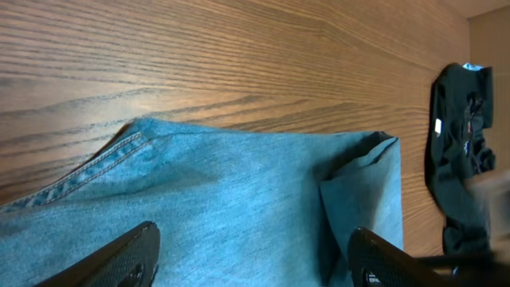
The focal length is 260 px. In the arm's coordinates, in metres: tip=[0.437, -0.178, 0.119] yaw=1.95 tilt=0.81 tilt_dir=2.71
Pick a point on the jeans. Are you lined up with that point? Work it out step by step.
Jeans: at (257, 199)
Going straight down, the gripper lands at: (163, 200)
Error right in the image ≈ 0.095 m
Error up in the image ≈ -0.009 m
Image right, in the arm's axes = (cos(yaw), sin(yaw)) = (cos(1.95), sin(1.95)) = (-0.370, 0.929)
Image up, in the arm's axes = (-sin(yaw), cos(yaw)) = (-0.929, -0.370)
Move = error right * image right + error up * image up = 0.095 * (-0.370, 0.929) + (-0.009) * (-0.929, -0.370) = (-0.027, 0.092) m
New position = tip + move = (0.437, -0.178) + (-0.027, 0.092) = (0.410, -0.086) m
Length of the move = sqrt((-0.027)^2 + 0.092^2) = 0.096 m
Lined up (within 0.02 m)? 0.096 >= 0.02, so no
